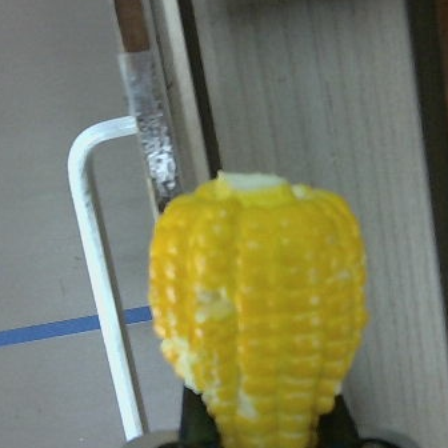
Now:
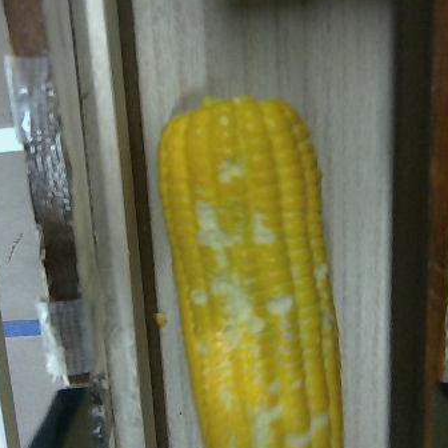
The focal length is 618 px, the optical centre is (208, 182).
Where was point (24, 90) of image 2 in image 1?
[135, 77]
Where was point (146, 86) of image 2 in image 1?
[211, 78]
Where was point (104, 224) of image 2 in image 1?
[196, 185]
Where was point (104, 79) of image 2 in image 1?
[185, 70]
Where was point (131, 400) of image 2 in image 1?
hidden
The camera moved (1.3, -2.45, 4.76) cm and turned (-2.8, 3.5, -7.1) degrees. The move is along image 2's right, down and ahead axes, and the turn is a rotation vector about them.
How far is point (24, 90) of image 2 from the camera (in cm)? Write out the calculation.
In image 1: (135, 77)
Lens distortion: small
Without the rotation = (135, 77) rotated by (2.8, -3.5, 7.1) degrees = (111, 34)
Parallax in x = 111 - 24 = 87 px
Pixels from centre = 111 - 208 = -97 px
Depth = (focal length * move right - pixels from centre * move ahead) / parallax = (618 * 1.3 - (-97) * 4.76) / 87 = (803.4 - (-461.72)) / 87 = 1265.12 / 87 = 14.5 cm
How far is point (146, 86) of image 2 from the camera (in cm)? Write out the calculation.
In image 1: (211, 78)
Lens distortion: small
Without the rotation = (211, 78) rotated by (2.8, -3.5, 7.1) degrees = (188, 45)
Parallax in x = 188 - 146 = 42 px
Pixels from centre = 188 - 208 = -20 px
Depth = (focal length * move right - pixels from centre * move ahead) / parallax = (618 * 1.3 - (-20) * 4.76) / 42 = (803.4 - (-95.2)) / 42 = 898.6 / 42 = 21.4 cm
